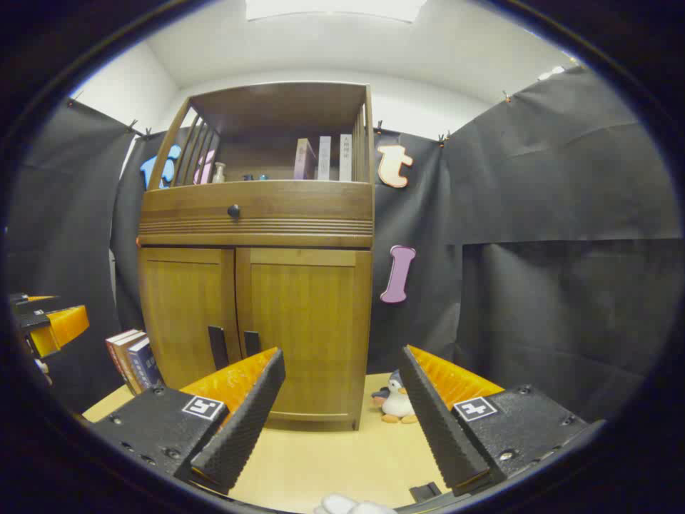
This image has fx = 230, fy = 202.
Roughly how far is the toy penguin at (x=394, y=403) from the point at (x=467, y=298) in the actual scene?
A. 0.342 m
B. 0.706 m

B

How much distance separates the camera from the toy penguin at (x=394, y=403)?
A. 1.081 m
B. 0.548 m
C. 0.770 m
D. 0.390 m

B

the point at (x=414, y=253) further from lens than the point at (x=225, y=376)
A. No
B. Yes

B

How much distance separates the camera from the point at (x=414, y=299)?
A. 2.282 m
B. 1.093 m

B

